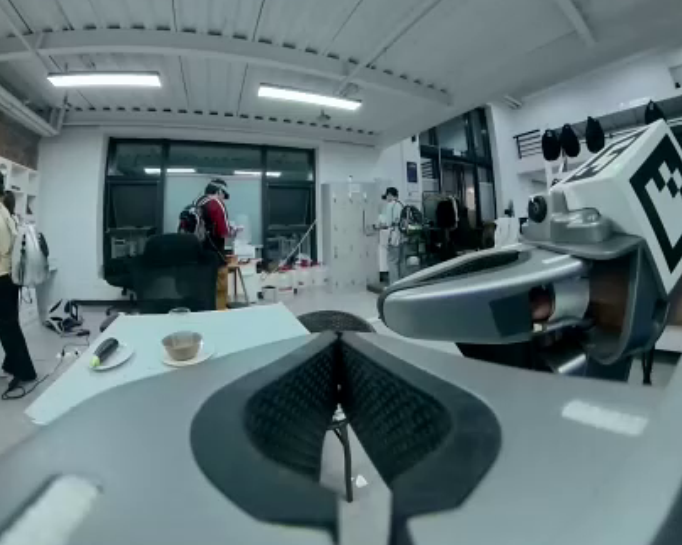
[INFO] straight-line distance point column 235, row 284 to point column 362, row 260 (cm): 203
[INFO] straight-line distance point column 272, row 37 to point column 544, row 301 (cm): 269
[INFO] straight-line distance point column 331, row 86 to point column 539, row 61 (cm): 255
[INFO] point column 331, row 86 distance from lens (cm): 257
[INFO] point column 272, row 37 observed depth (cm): 162
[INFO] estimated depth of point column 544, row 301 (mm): 98
